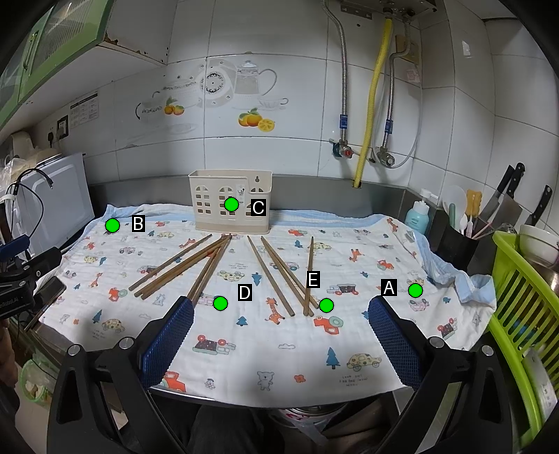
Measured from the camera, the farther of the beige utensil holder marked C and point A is the beige utensil holder marked C.
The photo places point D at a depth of 12.9 in.
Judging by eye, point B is 20.5 in from the camera.
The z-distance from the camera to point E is 13.1 in.
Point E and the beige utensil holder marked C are 12.1 in apart.
